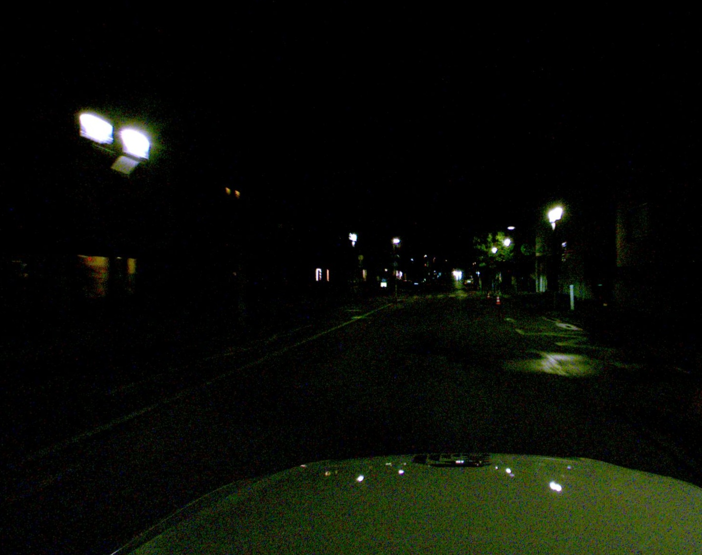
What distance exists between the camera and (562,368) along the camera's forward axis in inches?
285

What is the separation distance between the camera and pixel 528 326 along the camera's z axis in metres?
13.6

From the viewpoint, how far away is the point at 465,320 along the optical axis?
1627cm

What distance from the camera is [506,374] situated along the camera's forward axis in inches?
278

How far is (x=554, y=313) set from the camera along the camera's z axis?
58.1 feet

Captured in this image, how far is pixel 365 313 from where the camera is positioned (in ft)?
70.2

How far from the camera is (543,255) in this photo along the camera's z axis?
33756mm

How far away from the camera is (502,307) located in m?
22.2
